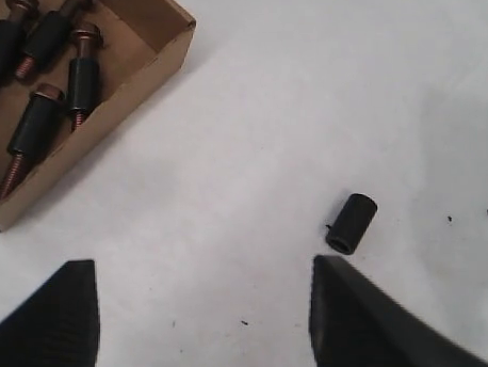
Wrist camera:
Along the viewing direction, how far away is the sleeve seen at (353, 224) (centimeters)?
Looks like 31.1 cm.
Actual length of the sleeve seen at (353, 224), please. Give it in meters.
close to 0.038 m
